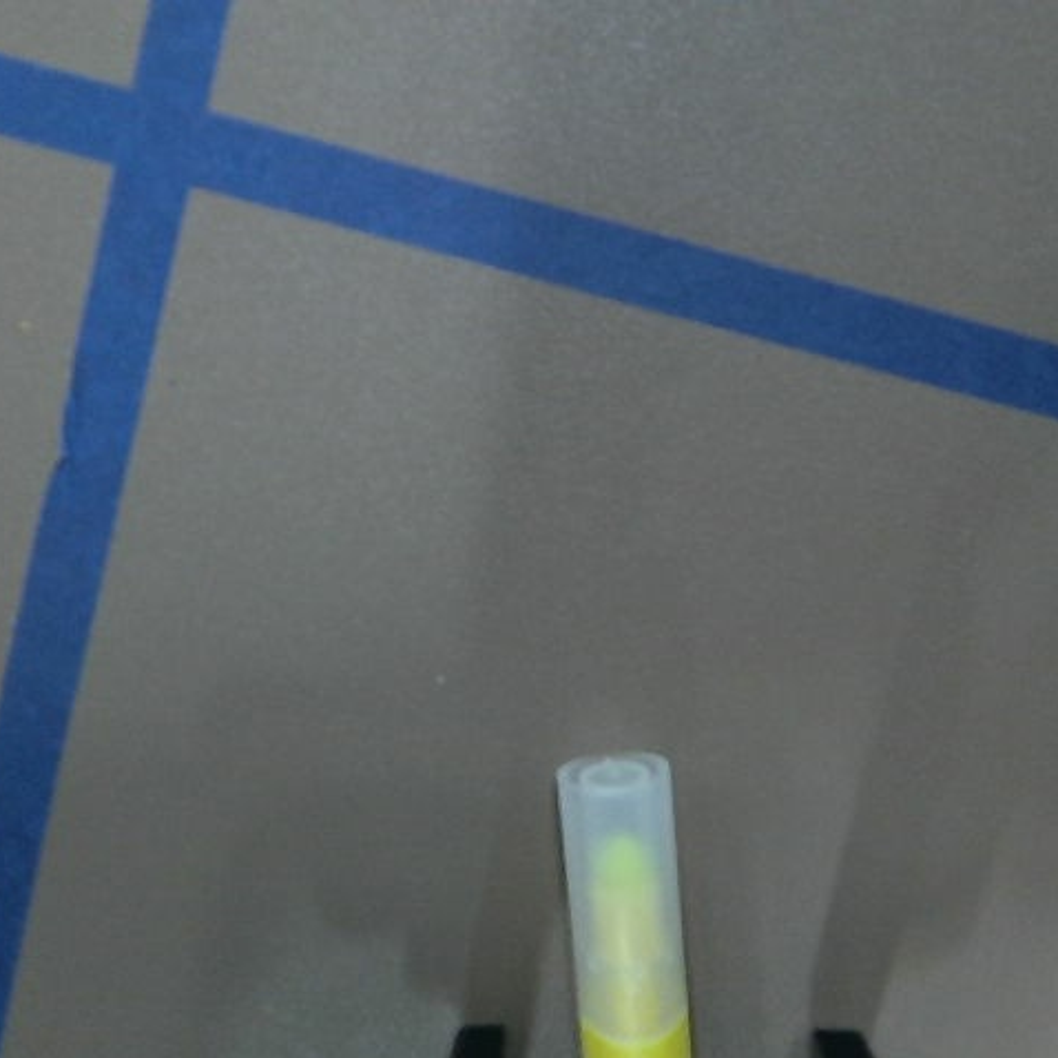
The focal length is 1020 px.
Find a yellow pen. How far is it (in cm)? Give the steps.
Location: (618, 928)
Edges: (568, 914), (680, 905)
Apparent size = √((680 - 568)² + (914 - 905)²) = 112 px
True size ≈ 1.6 cm
Depth = focal length · true size / apparent size = 1020 · 1.6 / 112 = 14.6 cm
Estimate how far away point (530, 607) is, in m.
0.147
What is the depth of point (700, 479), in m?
0.145
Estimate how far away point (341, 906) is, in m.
0.151
